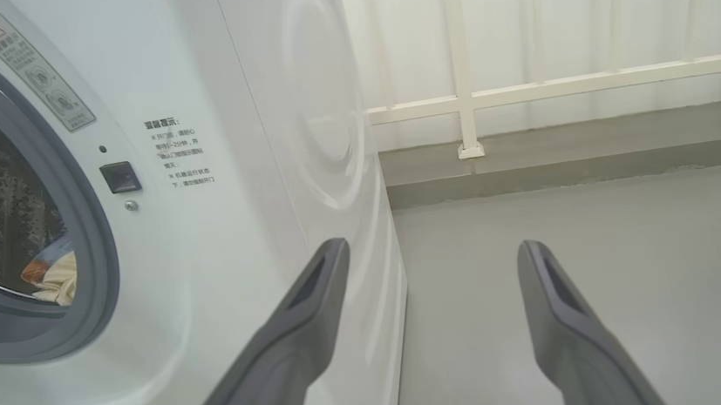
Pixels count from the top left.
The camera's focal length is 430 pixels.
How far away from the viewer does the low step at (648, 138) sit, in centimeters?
about 106.5 centimeters

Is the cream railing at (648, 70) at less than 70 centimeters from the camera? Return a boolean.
false

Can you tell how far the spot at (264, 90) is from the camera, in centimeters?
about 34.2 centimeters

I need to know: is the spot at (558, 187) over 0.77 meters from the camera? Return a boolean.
true

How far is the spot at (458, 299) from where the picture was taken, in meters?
about 0.817 meters

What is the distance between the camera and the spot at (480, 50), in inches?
about 46.7 inches

